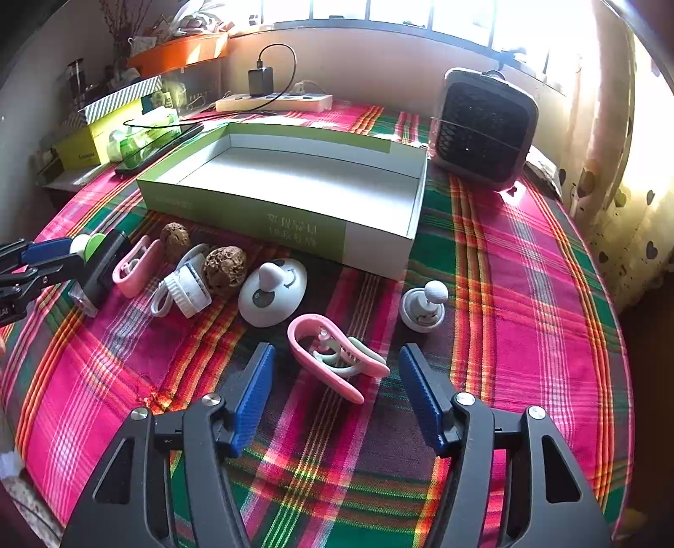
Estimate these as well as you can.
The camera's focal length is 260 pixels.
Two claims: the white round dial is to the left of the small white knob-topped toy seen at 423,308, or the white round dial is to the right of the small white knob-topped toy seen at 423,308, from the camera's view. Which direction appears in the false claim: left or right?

right

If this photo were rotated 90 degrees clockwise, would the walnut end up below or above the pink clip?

above

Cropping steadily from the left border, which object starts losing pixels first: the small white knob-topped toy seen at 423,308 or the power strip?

the power strip

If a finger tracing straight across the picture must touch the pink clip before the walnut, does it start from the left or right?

right

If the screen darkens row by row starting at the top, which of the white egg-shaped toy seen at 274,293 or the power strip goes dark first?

the power strip

